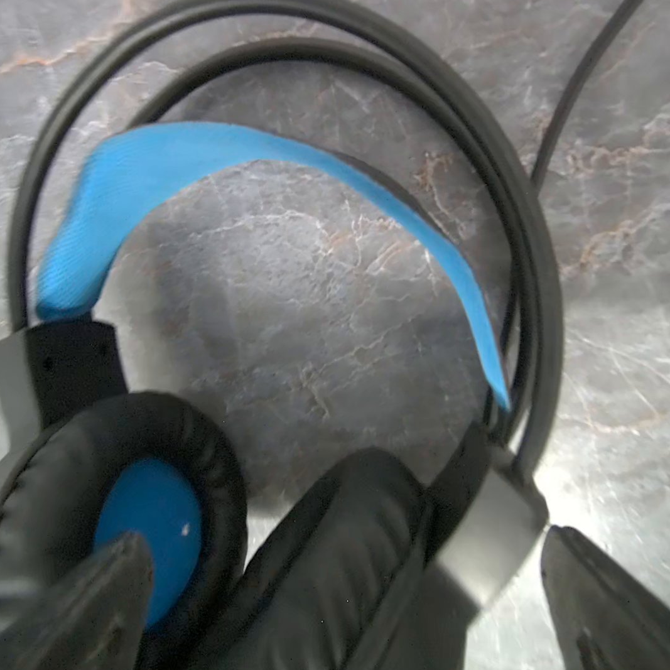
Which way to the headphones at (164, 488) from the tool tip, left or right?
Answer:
left
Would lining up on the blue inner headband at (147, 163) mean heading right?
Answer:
Nope
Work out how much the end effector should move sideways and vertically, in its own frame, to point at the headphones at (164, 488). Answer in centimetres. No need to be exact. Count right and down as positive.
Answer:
[-6, 3]
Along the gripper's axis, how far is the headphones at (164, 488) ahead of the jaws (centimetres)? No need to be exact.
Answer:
4
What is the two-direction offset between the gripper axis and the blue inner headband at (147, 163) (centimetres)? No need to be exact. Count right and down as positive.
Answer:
[-6, -7]
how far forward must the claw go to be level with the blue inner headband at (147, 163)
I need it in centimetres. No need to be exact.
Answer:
7
